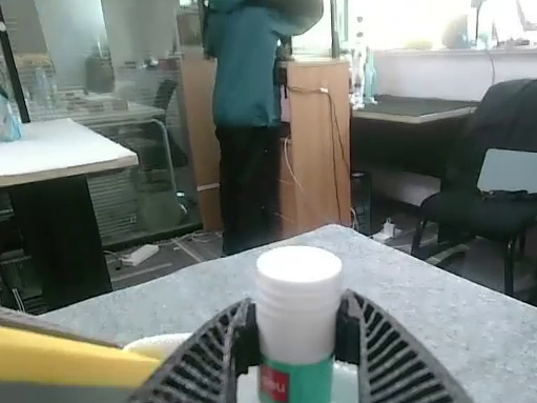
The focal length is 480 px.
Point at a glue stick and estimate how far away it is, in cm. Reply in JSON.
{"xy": [300, 286], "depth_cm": 11.5}
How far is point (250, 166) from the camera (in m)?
1.912
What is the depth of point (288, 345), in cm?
12.1
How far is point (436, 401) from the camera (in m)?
0.091
